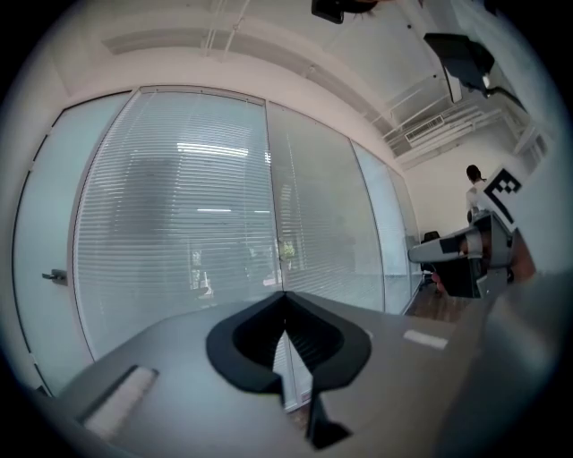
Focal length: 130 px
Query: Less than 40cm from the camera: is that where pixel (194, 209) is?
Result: no
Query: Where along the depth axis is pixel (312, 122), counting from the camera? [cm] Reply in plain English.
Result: That's 103.5cm.
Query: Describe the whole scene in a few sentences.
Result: A fisheye view shows an indoor space with a white ceiling, exposed pipes and a long glass partition with blinds behind it. A grey gripper with black fingertips fills the bottom of the view. On the right are robotic equipment, a black-and-white marker and a person in the background.
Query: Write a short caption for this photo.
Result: A wrist-mounted fisheye camera looks past a gripper toward a glass-walled room with blinds.
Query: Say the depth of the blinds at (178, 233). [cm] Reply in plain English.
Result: 46.1cm or so.
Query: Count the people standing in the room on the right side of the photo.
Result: One person
